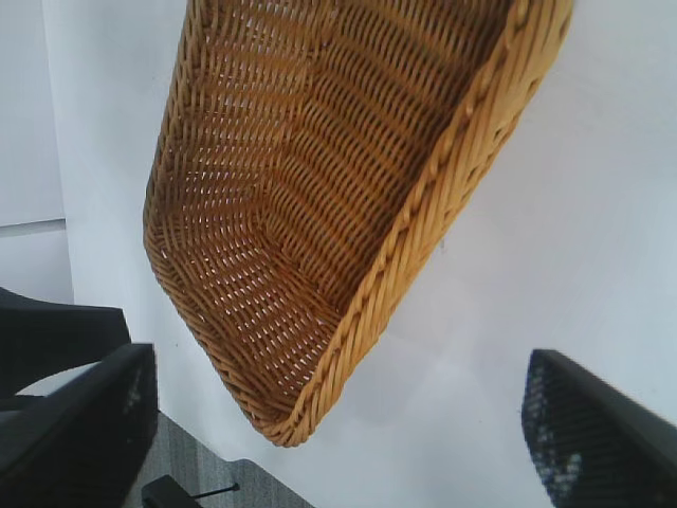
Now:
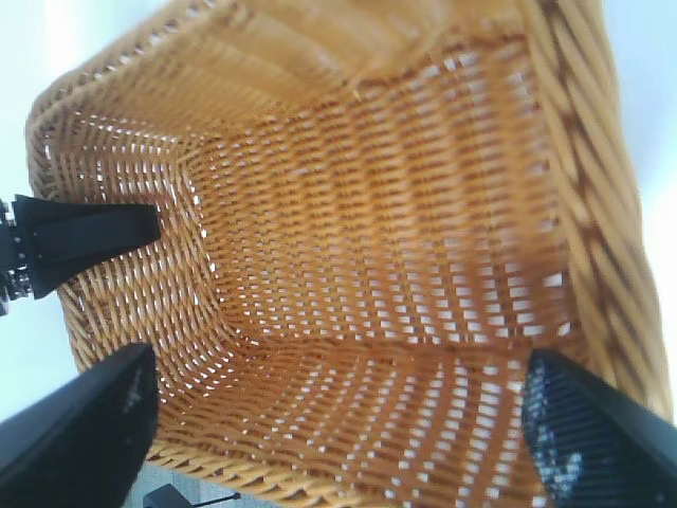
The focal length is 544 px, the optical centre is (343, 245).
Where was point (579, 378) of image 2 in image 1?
on the gripper
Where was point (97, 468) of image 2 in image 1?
on the gripper
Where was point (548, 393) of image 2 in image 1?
on the gripper
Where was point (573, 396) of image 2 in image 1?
on the gripper
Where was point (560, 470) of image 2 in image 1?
on the gripper
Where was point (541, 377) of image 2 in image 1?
on the gripper
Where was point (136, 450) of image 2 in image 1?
on the gripper
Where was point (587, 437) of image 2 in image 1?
on the gripper
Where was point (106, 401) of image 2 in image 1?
on the gripper
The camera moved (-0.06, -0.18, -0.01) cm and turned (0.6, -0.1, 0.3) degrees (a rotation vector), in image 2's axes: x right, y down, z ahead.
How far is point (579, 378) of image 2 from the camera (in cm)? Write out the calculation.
Match in image 1: it moves with the camera, so can't triangulate
Depth by eye ~ 10.4 cm
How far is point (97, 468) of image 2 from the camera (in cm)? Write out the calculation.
Match in image 1: it moves with the camera, so can't triangulate
Depth by eye ~ 9.6 cm
